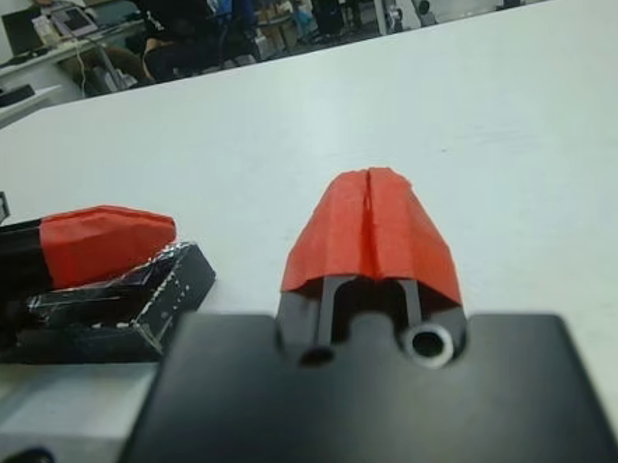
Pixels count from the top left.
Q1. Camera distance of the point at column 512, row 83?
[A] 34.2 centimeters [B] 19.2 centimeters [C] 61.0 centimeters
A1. A

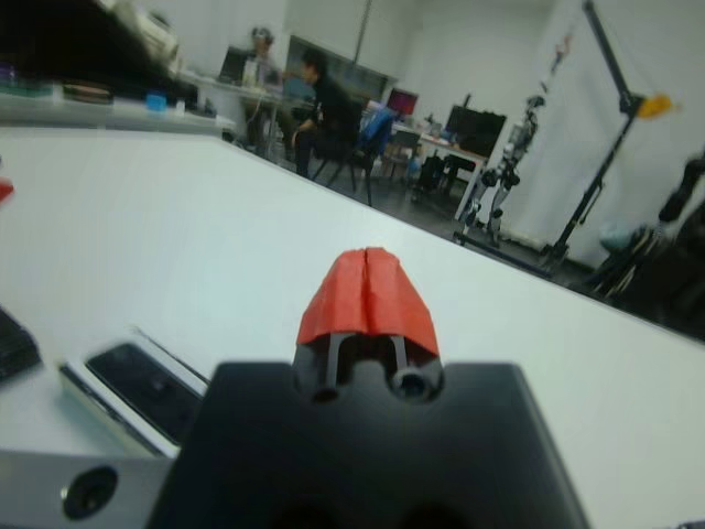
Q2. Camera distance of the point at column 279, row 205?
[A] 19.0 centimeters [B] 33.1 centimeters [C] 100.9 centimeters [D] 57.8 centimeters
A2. D

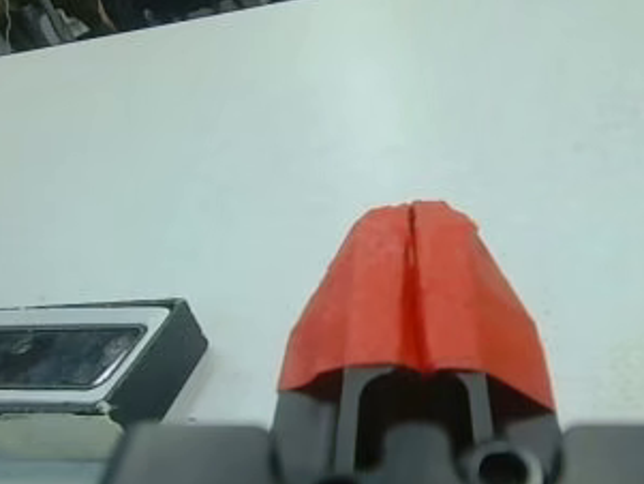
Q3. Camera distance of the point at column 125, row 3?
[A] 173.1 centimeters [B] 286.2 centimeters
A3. B

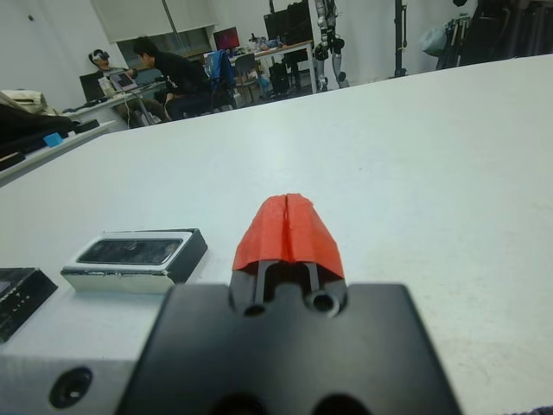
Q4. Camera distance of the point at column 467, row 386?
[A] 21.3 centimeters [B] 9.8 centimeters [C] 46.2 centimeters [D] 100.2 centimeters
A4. B

